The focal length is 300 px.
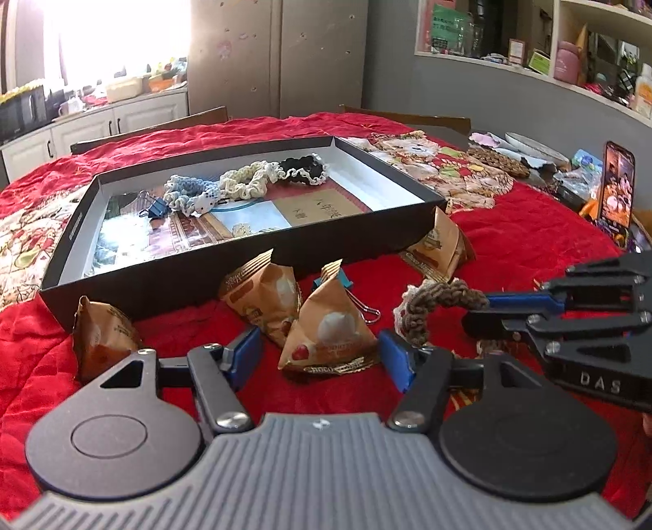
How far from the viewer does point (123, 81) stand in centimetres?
130.9

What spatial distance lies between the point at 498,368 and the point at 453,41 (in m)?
1.407

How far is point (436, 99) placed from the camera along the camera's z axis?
3.685 ft

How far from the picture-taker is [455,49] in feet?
3.221

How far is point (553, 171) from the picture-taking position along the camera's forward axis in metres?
0.582

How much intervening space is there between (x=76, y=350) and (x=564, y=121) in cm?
110.7

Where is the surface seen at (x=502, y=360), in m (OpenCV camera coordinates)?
(0.059, 0.033, 0.083)

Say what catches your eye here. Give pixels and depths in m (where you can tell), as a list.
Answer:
- plate (534,147)
- black shallow box (243,257): 0.184 m
- phone (617,188)
- woven coaster (495,161)
- blue binder clip (153,210): 0.259 m
- blue scrunchie (192,196)

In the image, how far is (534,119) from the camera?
73.4cm

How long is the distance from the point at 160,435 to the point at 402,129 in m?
0.670

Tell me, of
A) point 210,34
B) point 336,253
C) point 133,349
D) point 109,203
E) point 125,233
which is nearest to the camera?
point 133,349

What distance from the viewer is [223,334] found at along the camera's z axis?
0.171 meters

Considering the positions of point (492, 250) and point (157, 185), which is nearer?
point (492, 250)

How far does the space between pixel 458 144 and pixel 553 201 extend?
1.108 feet

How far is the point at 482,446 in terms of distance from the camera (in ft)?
0.150

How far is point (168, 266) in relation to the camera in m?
0.163

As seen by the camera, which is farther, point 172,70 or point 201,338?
point 172,70

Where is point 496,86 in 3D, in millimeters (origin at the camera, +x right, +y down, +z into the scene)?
(628, -622, 830)
